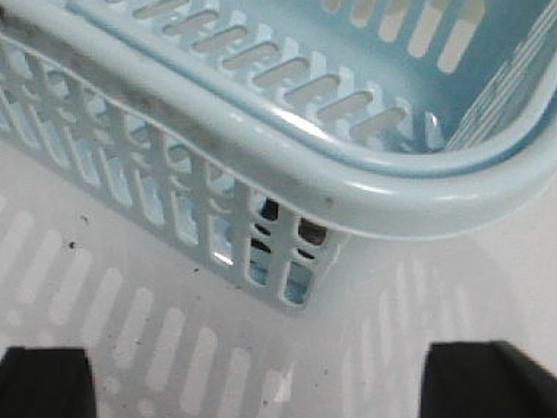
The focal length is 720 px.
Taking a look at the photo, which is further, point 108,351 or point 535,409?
point 108,351

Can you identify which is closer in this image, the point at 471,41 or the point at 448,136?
the point at 471,41

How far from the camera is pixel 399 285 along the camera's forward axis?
1.239 feet

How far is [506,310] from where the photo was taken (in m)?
0.378

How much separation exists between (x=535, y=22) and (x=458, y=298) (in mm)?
141

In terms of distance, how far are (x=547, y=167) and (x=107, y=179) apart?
0.679 feet

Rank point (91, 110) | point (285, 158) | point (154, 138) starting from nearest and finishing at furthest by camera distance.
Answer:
point (285, 158), point (154, 138), point (91, 110)

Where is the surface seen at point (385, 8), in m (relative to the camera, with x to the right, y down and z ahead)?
(0.059, -0.111, 0.402)

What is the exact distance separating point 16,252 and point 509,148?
0.850ft

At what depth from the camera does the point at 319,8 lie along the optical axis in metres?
0.427

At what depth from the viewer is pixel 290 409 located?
0.340 meters

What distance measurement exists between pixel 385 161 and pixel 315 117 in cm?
22.9

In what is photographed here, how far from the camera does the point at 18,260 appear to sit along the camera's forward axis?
1.179 ft

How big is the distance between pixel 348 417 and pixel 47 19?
230 millimetres

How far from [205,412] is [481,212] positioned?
0.628ft

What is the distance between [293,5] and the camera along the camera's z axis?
0.436 meters

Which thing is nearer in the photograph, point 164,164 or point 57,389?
point 57,389

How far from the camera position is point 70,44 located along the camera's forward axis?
19.7 cm

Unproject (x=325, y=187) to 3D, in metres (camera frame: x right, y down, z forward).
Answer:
(0.012, -0.005, 0.186)

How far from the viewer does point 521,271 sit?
1.278ft

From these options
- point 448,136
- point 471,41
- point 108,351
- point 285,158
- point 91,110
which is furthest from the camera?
point 448,136

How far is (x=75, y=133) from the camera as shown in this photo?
32.0cm

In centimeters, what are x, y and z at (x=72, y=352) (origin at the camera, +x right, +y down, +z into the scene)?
(-3.0, 2.1, 10.5)
